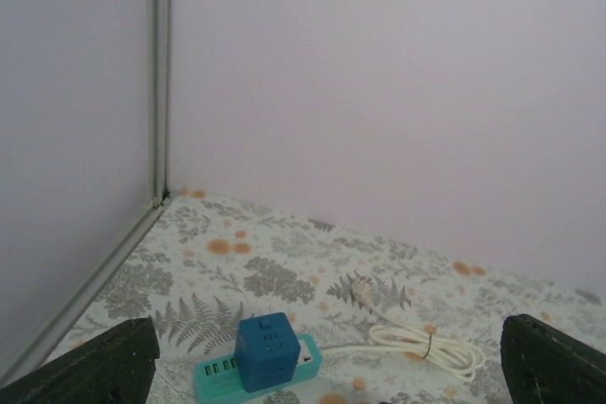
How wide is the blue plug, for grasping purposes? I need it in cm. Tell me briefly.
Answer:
It measures about 7.6 centimetres.
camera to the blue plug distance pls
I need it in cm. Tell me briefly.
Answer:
Estimated at 40.3 centimetres.
